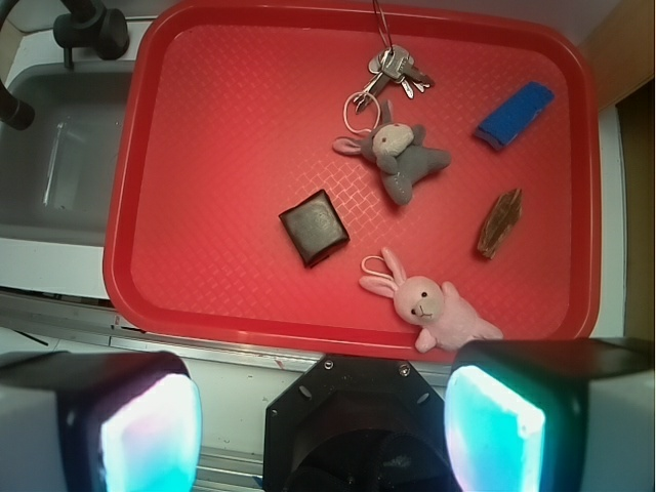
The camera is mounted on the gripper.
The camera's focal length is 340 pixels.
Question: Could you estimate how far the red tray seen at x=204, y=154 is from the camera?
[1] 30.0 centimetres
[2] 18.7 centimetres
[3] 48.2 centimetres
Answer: 1

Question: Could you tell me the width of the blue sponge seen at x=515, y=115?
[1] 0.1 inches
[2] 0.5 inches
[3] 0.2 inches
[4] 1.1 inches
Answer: 4

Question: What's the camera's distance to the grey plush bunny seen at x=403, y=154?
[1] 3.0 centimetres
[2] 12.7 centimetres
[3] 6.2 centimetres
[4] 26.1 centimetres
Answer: 4

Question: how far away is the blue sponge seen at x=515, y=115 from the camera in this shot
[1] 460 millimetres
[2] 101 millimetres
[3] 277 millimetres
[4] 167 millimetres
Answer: 3

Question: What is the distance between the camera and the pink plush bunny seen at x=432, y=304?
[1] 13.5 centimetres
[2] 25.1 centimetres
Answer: 2

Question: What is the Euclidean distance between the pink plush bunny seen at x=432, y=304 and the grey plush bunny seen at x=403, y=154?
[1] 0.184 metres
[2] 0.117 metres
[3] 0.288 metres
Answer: 2

